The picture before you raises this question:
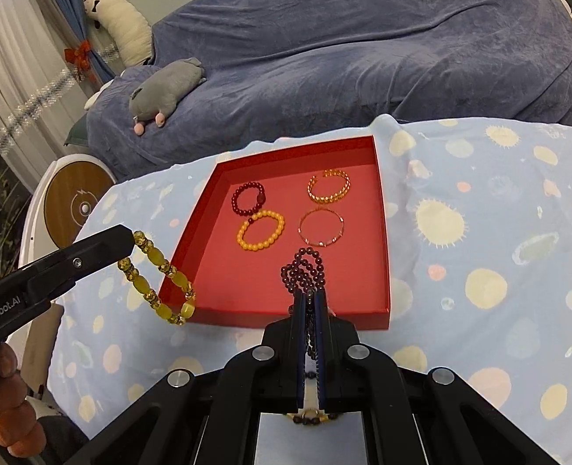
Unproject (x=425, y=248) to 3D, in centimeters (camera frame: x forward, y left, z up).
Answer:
(25.3, -14.2, -1.7)

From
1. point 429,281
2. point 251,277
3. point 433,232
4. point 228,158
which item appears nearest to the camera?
point 429,281

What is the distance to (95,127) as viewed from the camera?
102.7 centimetres

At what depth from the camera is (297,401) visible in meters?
0.065

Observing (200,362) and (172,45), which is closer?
(200,362)

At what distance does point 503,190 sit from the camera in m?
0.263

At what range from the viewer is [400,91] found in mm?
702

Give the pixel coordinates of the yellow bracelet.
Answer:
(157,278)

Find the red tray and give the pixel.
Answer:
[379,218]

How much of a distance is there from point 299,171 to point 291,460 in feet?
1.200

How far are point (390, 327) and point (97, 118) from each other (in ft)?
4.744

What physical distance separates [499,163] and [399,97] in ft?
1.747

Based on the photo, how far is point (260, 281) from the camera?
12.06 inches

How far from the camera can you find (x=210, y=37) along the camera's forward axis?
113.0 centimetres

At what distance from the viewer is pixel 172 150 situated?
40.39 inches

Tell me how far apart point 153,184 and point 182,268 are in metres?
0.337

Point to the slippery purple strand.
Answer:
[304, 273]

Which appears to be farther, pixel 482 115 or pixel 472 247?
pixel 482 115

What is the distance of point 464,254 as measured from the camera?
23.8cm

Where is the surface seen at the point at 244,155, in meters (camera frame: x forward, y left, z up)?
(0.486, 0.078, 0.142)
